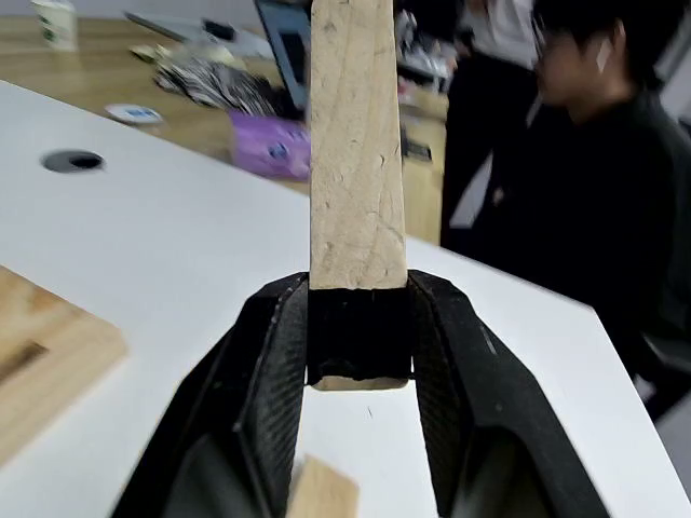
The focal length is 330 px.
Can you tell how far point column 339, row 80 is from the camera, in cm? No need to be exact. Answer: 11 centimetres
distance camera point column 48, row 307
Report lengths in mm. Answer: 216 millimetres
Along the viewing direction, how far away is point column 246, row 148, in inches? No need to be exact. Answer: 20 inches
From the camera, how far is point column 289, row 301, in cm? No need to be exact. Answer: 7 centimetres
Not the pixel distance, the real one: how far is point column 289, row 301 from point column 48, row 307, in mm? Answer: 235 millimetres
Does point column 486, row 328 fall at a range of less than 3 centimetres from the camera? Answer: no
